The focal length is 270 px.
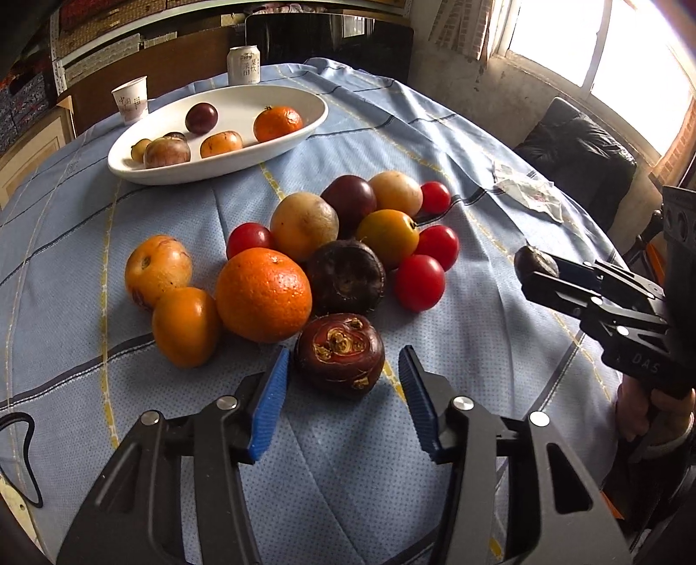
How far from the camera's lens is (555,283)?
121 mm

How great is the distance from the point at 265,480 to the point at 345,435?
4.3 centimetres

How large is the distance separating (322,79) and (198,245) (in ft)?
1.502

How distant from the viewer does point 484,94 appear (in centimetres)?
102.5

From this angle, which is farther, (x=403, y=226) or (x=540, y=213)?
(x=540, y=213)

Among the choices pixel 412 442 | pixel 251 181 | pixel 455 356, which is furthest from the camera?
pixel 251 181

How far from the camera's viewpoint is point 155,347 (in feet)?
0.401

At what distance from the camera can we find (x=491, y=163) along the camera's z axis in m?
0.291

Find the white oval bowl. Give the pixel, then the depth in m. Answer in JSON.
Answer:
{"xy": [304, 130], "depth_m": 0.201}

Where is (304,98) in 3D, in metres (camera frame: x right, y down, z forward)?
(-0.051, -0.241, 0.280)

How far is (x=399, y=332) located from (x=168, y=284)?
5.00 inches

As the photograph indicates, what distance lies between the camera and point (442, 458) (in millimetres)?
61

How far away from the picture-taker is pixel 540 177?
282 mm

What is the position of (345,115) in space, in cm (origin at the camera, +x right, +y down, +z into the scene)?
(0.2, -23.9, 31.9)

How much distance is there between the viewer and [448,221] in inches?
8.18

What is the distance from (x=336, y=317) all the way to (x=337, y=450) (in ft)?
0.205

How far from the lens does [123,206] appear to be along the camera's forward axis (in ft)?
0.591

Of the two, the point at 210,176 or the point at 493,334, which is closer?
the point at 493,334
